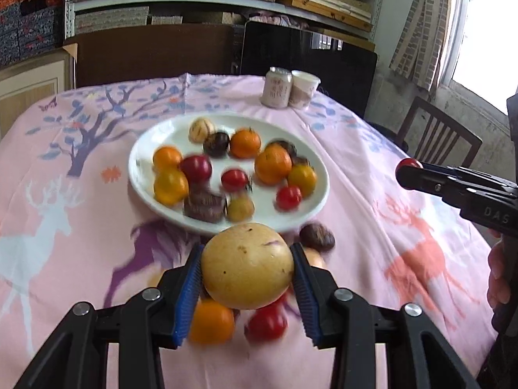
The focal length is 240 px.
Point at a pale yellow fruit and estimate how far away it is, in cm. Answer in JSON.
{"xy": [246, 261], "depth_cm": 9.4}
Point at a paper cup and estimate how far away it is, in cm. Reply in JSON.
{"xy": [305, 86], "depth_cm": 52.4}
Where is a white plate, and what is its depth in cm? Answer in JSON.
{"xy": [170, 132], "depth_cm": 34.8}
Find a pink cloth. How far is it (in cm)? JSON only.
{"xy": [66, 233], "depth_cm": 20.6}
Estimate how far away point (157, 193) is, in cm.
23.8
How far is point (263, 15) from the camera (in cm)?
112.7
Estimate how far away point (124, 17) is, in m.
0.858
